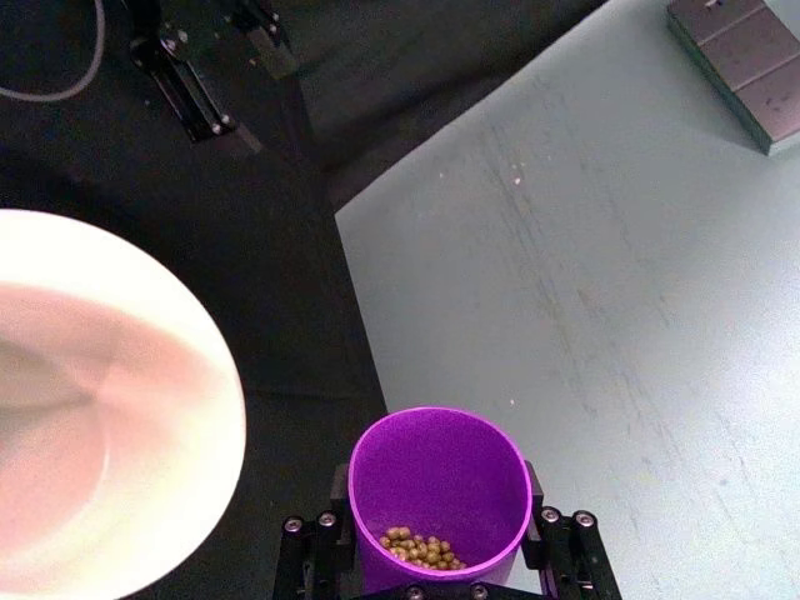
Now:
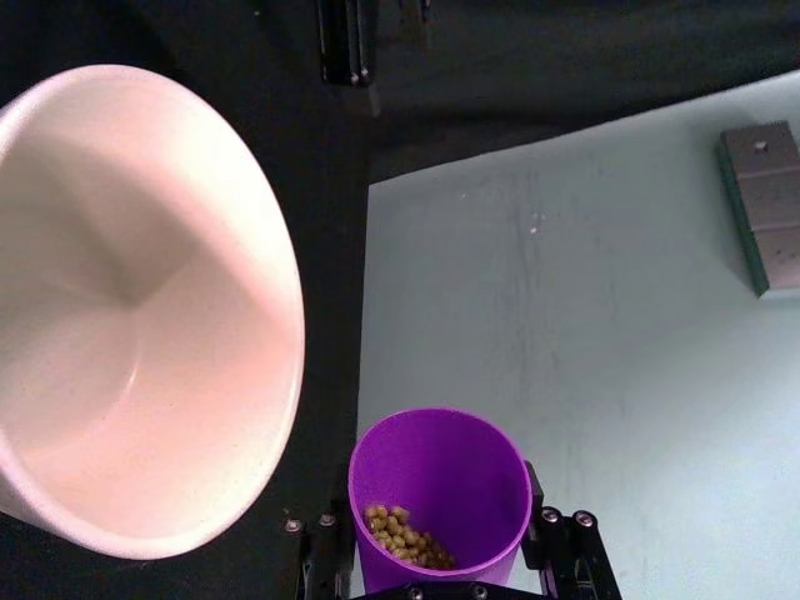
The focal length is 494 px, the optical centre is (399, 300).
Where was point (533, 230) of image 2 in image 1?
[517, 181]
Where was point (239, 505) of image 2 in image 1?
[192, 537]
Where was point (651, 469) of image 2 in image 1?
[716, 368]
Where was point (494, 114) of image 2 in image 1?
[437, 88]
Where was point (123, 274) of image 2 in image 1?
[67, 375]
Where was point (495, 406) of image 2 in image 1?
[541, 362]
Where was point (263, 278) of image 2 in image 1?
[182, 334]
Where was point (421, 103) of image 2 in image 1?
[367, 106]
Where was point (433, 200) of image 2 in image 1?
[415, 191]
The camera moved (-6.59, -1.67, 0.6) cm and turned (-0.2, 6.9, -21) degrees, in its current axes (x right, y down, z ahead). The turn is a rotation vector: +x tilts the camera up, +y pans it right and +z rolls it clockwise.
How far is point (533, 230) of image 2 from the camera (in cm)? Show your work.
Same point in image 1: (517, 181)
Lens distortion: small
Without the rotation = (517, 181) rotated by (0.2, -6.9, 21) degrees = (491, 221)
Parallax in x = 491 - 533 = -42 px
Pixels from centre = 491 - 399 = 92 px
Depth = (focal length * move right - pixels from centre * move ahead) / parallax = (494 * (-6.59) - 92 * 0.6) / (-42) = (-3255.46 - 55.2) / (-42) = -3310.66 / (-42) = 78.8 cm
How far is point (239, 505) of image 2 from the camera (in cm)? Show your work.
Same point in image 1: (192, 537)
Lens distortion: small
Without the rotation = (192, 537) rotated by (0.2, -6.9, 21) degrees = (41, 444)
Parallax in x = 41 - 239 = -198 px
Pixels from centre = 41 - 399 = -358 px
Depth = (focal length * move right - pixels from centre * move ahead) / parallax = (494 * (-6.59) - (-358) * 0.6) / (-198) = (-3255.46 - (-214.8)) / (-198) = -3040.66 / (-198) = 15.4 cm
